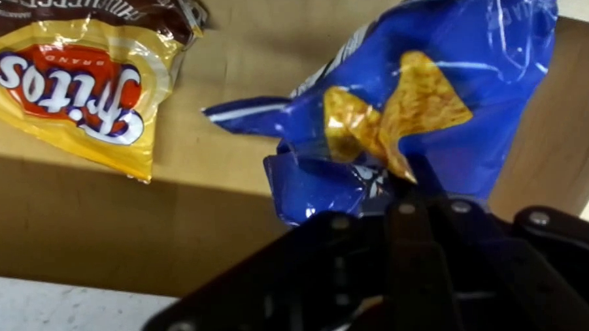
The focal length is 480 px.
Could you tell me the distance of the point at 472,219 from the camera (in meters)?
0.122

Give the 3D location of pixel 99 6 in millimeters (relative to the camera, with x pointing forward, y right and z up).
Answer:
(238, -96, 78)

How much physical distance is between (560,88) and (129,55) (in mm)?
221

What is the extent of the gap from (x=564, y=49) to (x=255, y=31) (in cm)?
16.2

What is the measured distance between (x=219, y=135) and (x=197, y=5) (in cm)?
8.0

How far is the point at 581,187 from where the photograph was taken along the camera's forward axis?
0.214 m

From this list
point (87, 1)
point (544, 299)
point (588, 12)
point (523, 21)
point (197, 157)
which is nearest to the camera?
point (544, 299)

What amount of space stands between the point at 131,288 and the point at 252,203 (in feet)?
0.384

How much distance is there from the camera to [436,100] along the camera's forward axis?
145 mm

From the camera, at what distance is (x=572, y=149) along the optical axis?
0.222m

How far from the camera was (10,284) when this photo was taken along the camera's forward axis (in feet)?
0.666

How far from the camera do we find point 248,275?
4.09 inches

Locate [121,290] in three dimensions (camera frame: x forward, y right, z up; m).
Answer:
(0.361, -0.125, -0.091)

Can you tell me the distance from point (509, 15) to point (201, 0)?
0.167 meters

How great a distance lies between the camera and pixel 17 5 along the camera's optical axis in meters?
0.239

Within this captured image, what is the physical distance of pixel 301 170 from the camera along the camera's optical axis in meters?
0.163

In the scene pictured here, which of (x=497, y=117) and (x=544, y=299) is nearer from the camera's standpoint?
(x=544, y=299)

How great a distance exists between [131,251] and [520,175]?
259 mm

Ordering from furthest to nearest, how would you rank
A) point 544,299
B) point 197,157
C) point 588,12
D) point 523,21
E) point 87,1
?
point 197,157 > point 87,1 > point 588,12 > point 523,21 > point 544,299

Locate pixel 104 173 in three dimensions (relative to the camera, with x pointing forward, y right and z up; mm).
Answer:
(313, -121, -5)

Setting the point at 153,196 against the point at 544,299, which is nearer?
the point at 544,299

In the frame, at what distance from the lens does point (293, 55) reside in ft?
0.870

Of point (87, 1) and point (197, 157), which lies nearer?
point (87, 1)
